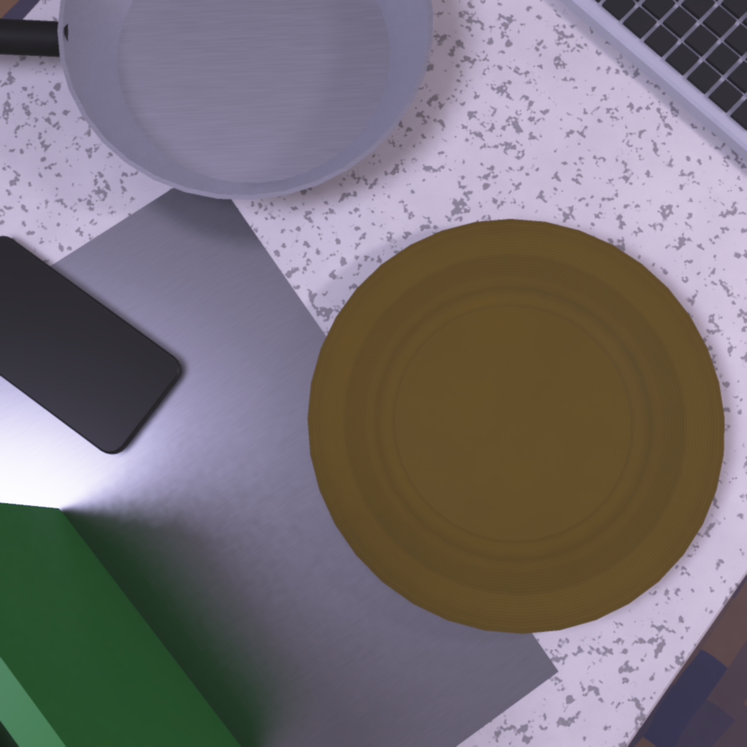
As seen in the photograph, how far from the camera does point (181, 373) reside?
60.7 cm

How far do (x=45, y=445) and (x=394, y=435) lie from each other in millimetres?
222

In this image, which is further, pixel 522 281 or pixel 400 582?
pixel 522 281

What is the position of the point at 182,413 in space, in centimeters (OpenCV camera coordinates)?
(-12.2, 2.6, 60.2)

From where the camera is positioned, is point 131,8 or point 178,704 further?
point 131,8

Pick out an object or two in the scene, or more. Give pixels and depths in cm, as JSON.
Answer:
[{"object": "plate", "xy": [516, 426], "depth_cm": 59.7}]

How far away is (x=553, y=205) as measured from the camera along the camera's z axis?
62.7cm

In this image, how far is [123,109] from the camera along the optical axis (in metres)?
0.629

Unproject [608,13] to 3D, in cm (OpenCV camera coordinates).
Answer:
(15.9, -24.4, 63.6)

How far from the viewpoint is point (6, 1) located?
159.7 cm

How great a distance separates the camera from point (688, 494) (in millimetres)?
579

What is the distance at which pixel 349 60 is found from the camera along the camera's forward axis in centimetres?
64.0

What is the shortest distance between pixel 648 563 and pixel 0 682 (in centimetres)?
37.4

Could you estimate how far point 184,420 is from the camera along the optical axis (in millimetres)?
602

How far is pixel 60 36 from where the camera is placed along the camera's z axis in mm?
599

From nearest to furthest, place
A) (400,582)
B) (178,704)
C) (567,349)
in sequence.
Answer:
(178,704) < (400,582) < (567,349)

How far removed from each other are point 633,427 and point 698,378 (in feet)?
0.167

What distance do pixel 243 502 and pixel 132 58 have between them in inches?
12.23
